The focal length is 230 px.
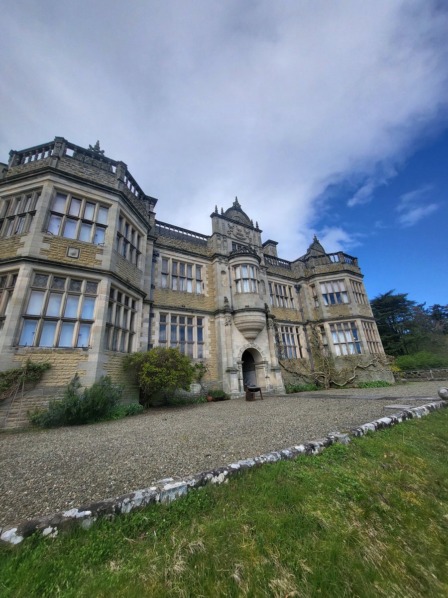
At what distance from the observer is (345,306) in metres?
19.6

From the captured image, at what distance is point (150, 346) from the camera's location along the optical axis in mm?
12188

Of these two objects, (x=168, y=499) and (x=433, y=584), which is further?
(x=168, y=499)

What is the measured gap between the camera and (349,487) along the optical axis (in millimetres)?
2664

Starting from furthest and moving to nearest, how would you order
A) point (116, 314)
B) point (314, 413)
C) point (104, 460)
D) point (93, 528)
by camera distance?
point (116, 314) > point (314, 413) > point (104, 460) > point (93, 528)

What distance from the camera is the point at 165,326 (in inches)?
527

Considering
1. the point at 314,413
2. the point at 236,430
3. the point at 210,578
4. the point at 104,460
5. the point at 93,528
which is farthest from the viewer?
the point at 314,413

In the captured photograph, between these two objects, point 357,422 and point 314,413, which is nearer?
point 357,422

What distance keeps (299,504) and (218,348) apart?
11.9 meters

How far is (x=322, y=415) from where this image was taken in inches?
258

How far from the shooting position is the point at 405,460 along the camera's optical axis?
3426mm

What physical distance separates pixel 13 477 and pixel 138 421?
153 inches

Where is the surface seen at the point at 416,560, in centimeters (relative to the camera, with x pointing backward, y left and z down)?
(-177, -146, 199)

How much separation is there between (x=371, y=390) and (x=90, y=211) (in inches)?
683

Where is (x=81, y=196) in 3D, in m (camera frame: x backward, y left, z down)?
(-10.40, 6.38, -4.58)

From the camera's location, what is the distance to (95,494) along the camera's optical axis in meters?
2.66

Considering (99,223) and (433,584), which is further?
(99,223)

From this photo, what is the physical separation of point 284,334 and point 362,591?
1782cm

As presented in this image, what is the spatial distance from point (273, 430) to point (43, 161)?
1386cm

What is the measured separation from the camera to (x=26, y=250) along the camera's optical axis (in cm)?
856

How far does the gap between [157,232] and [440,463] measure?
50.2ft

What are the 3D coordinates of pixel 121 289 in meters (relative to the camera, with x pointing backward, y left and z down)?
(-10.44, 4.59, -0.41)

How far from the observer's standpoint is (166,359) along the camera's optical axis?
9711 millimetres
